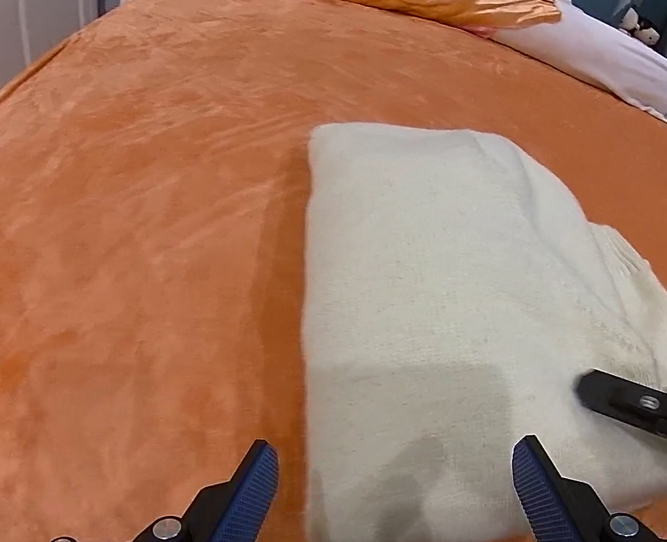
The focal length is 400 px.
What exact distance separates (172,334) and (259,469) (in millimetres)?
146

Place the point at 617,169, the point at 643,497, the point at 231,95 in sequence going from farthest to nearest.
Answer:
the point at 617,169, the point at 231,95, the point at 643,497

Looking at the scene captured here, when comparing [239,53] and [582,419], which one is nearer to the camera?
[582,419]

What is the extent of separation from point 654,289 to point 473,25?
0.796 m

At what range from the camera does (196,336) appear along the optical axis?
0.224m

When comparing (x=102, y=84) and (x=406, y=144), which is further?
(x=102, y=84)

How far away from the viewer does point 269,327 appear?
0.234 metres

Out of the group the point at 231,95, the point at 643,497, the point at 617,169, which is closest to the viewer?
the point at 643,497

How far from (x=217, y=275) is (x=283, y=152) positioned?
0.147 m

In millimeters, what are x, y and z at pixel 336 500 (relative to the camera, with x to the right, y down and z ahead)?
(-1, 89, 141)

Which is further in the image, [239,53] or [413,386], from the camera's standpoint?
[239,53]

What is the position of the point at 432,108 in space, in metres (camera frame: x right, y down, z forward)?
(0.110, -0.199, 0.451)

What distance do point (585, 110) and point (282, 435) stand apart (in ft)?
2.532

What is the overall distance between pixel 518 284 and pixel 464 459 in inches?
3.75

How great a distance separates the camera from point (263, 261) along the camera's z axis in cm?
26.8

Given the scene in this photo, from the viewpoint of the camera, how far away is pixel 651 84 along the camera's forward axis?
0.777 m

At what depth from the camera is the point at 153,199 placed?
0.968 ft

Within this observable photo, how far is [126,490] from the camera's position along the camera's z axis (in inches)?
6.35

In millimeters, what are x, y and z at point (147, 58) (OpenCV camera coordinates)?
(-273, -313, 481)

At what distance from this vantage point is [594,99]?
0.712m

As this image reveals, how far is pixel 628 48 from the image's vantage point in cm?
73.0

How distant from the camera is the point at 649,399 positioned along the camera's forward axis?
4.90 inches

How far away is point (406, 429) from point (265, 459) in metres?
0.069
